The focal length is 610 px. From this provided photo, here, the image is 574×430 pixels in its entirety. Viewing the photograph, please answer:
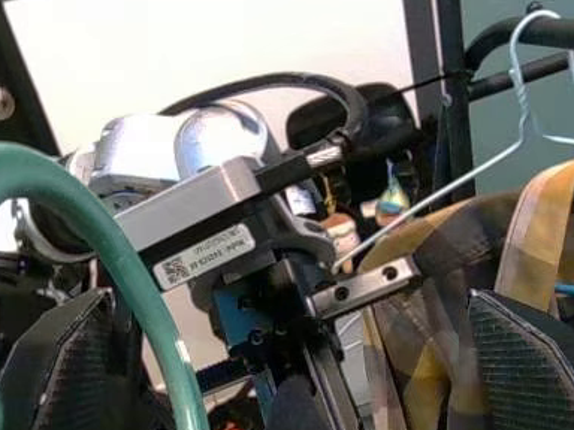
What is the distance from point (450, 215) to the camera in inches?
13.88

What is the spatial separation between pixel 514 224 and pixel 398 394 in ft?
0.608

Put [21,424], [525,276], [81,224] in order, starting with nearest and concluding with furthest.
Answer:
[21,424]
[81,224]
[525,276]

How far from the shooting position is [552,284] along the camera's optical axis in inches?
12.57

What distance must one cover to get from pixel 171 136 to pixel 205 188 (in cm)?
10.6

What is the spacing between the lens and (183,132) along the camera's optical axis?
28.3 centimetres

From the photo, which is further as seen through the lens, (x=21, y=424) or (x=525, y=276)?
(x=525, y=276)

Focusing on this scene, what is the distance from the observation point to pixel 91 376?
0.090 m

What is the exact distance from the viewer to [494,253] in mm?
343

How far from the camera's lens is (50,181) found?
8.4 cm

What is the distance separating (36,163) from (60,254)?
1.009 feet

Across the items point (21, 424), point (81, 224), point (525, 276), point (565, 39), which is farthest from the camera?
point (565, 39)

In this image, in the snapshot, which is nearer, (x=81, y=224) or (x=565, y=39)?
(x=81, y=224)

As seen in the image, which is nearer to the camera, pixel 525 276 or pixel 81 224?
pixel 81 224

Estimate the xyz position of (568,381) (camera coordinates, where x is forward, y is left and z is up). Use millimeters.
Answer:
(82, -37, -22)

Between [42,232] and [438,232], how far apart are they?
0.760 feet

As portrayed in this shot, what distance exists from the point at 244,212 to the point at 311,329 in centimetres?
7.2

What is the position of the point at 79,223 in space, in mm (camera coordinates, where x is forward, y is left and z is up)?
(97, 34, -1)

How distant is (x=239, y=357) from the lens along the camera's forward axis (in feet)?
0.777

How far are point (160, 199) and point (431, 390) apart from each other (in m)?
0.309

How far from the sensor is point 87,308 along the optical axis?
92 mm

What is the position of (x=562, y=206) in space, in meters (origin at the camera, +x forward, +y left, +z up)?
(0.317, -0.139, 0.004)

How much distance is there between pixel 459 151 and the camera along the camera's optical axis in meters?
0.534
